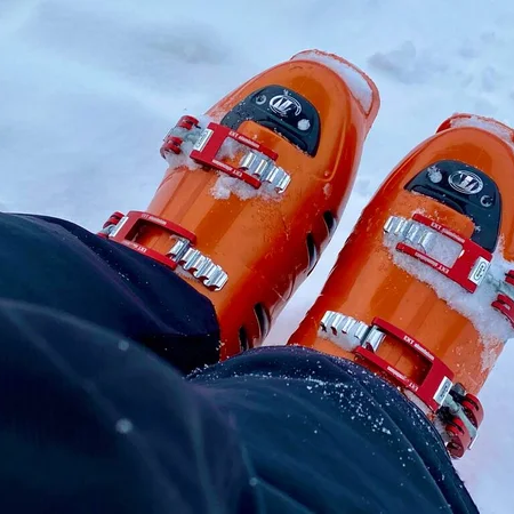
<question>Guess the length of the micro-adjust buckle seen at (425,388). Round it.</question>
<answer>13 cm</answer>
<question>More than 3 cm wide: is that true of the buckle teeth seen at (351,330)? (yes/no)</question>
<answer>no</answer>
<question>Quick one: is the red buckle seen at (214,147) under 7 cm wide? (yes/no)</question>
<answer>yes</answer>
